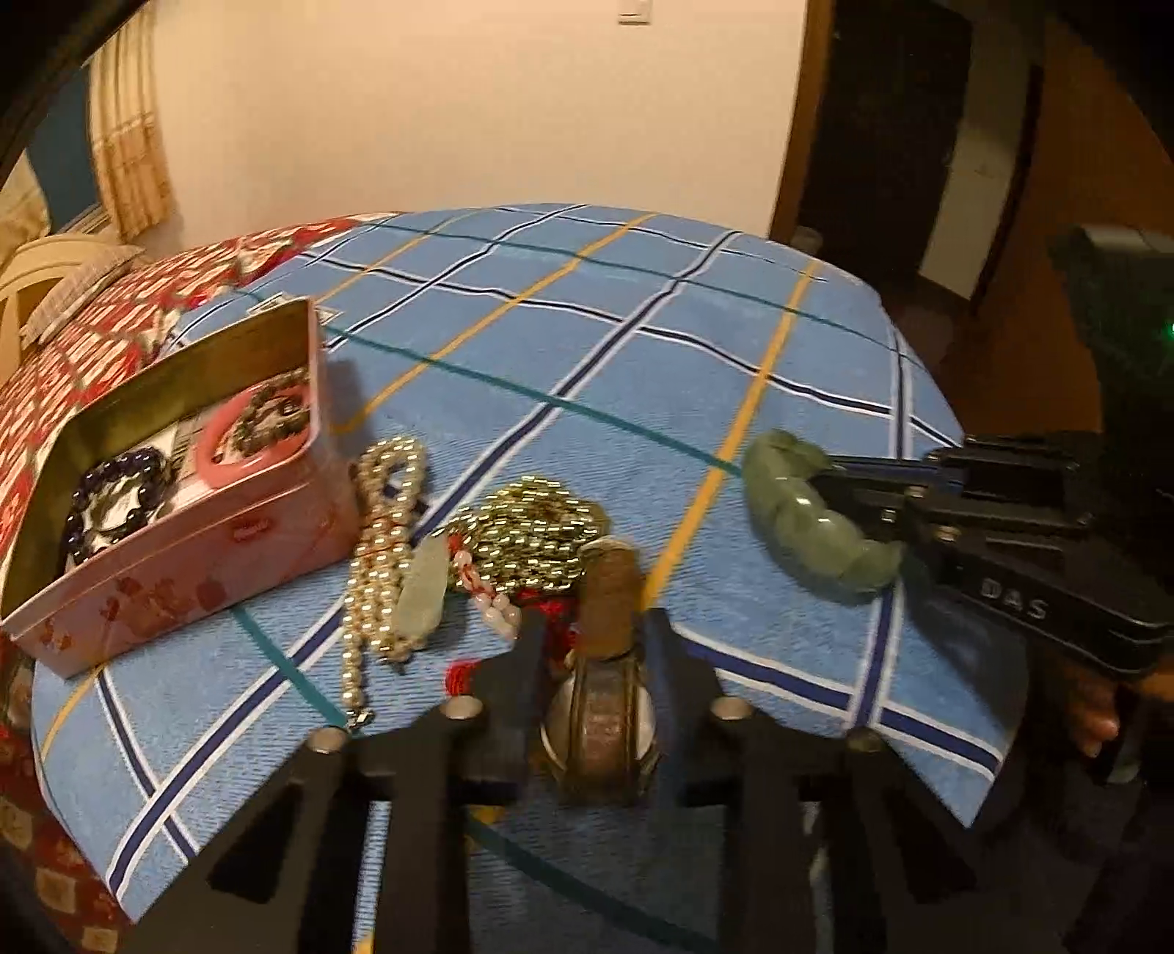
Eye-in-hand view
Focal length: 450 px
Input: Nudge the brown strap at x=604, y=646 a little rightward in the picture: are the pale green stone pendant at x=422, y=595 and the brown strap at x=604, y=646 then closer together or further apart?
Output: further apart
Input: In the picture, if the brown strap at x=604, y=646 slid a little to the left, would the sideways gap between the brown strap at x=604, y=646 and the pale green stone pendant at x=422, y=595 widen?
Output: no
